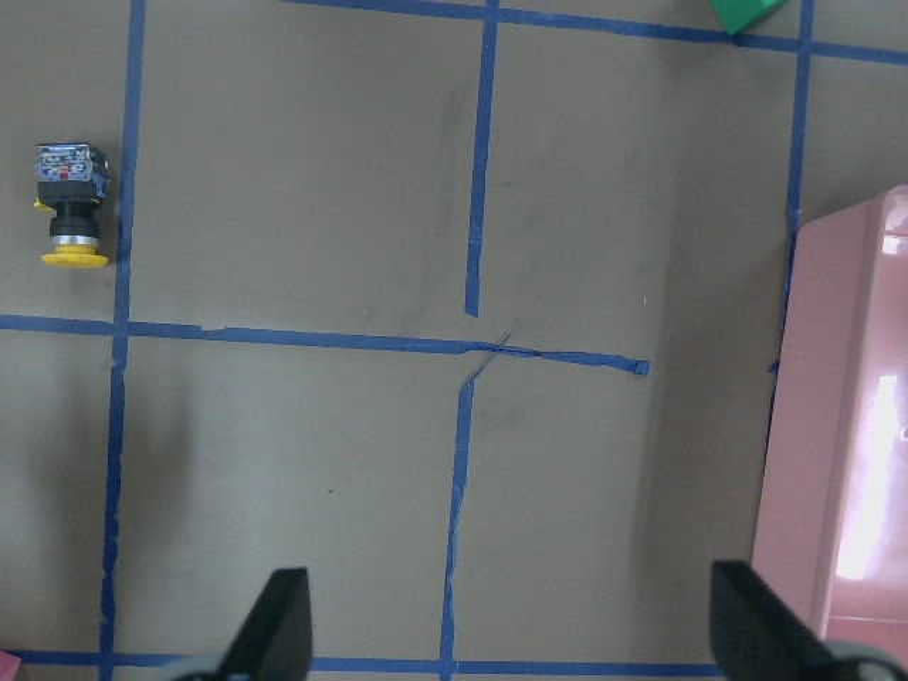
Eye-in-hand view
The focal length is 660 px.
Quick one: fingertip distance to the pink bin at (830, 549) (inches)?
approximately 13.4 inches
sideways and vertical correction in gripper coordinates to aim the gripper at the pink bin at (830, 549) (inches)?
8.7 inches to the right / 3.9 inches down
